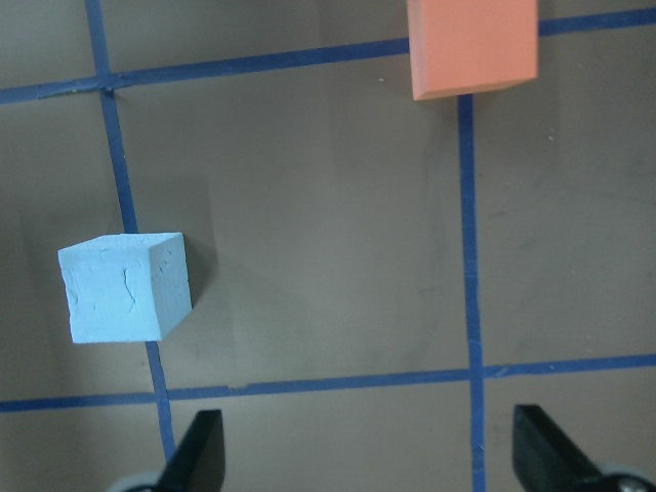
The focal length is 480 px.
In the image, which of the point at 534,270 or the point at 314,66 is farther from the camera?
the point at 534,270

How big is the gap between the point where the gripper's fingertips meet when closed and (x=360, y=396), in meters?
0.211

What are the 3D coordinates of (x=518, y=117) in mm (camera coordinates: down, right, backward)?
(-85, 124, -314)

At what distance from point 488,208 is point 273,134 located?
15.6 centimetres

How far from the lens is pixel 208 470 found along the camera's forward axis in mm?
128

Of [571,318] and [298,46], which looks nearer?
[298,46]

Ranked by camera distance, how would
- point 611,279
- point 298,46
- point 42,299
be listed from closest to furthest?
1. point 298,46
2. point 611,279
3. point 42,299

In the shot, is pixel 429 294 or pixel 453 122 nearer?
pixel 453 122

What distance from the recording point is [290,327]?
355mm

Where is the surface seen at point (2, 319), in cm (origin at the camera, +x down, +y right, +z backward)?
(5.7, -25.4, -36.7)

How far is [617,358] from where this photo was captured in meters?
0.346

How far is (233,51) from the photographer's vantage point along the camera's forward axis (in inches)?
12.44

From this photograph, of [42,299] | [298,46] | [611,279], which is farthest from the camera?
[42,299]

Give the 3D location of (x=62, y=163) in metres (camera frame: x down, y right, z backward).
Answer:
(-0.059, -0.191, -0.339)

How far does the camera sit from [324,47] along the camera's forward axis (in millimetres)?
312

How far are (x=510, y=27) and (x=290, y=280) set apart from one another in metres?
0.211

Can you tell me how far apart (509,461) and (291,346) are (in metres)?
0.192

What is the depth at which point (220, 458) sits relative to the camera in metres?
0.142

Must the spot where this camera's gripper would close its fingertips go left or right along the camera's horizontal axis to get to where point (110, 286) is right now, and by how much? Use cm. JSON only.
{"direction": "left", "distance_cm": 14.7}

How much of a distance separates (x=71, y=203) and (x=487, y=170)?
0.968ft

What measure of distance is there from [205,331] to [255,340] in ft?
0.127

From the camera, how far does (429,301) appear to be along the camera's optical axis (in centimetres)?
34.4

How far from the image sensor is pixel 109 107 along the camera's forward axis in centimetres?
32.8

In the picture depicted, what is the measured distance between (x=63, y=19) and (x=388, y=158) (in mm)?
238

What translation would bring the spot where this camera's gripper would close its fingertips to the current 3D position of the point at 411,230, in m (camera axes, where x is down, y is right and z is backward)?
(-0.069, 0.045, -0.174)

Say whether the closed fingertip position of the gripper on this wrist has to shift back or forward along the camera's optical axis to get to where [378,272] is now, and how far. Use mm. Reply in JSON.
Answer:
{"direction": "forward", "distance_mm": 182}

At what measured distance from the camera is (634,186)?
31.9 centimetres
